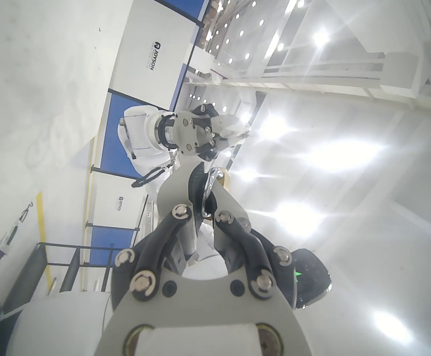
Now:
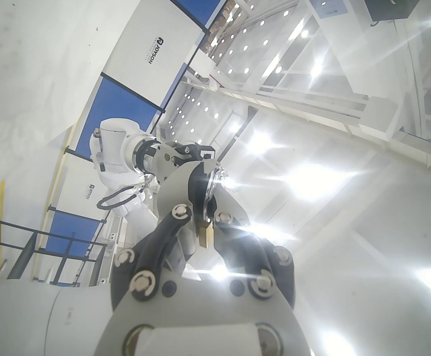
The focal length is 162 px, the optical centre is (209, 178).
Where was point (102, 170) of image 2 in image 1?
moved
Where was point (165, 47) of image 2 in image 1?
[163, 51]
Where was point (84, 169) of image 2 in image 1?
[111, 183]
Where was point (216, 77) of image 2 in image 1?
[217, 70]
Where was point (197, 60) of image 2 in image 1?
[196, 57]
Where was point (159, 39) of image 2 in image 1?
[156, 43]
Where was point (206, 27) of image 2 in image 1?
[199, 19]
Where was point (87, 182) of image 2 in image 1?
[116, 195]
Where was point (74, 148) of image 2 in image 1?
[99, 165]
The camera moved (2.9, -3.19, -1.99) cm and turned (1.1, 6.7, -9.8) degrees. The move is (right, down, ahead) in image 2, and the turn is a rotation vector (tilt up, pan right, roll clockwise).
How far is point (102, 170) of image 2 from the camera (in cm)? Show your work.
In image 1: it moved, so can't triangulate
Estimated depth: about 33.3 cm
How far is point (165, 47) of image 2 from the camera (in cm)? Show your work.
In image 1: (163, 51)
Lens distortion: too large to triangulate
Estimated depth: about 245.6 cm
